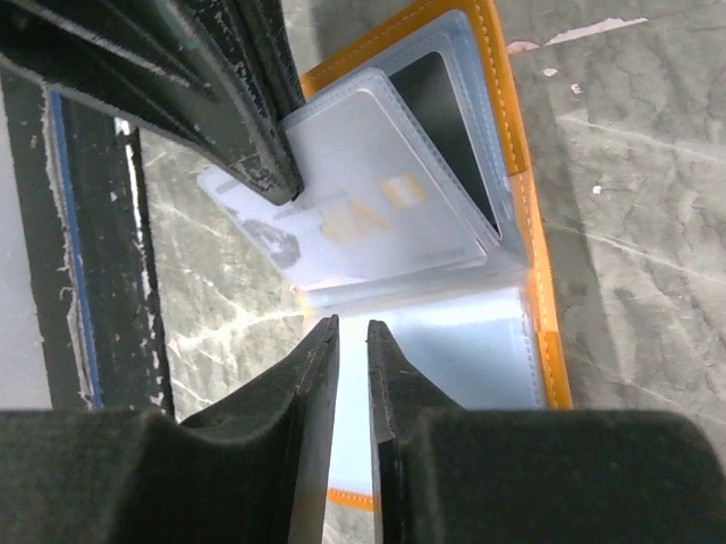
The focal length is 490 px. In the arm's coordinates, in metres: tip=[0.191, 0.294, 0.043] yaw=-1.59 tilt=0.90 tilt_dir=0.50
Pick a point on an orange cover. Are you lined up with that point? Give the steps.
Orange cover: pixel (542, 312)
Where the gripper would land if it went straight down: (401, 313)
Gap right in the picture ~ 0.053 m
Gap up in the picture ~ 0.009 m
Picture right, in the arm's axes = (cos(yaw), sin(yaw)) = (cos(-1.59), sin(-1.59)) = (-0.019, -1.000)
Picture up, in the arm's axes = (-sin(yaw), cos(yaw)) = (1.000, -0.019)
Move = gap right * picture right + gap up * picture up = 0.053 * (-0.019, -1.000) + 0.009 * (1.000, -0.019) = (0.008, -0.053) m
Target = tip + move = (0.191, 0.294) + (0.008, -0.053) = (0.199, 0.241) m
Length of the move = sqrt(0.008**2 + (-0.053)**2) = 0.054 m
Lined up (within 0.02 m)? 0.054 >= 0.02, so no
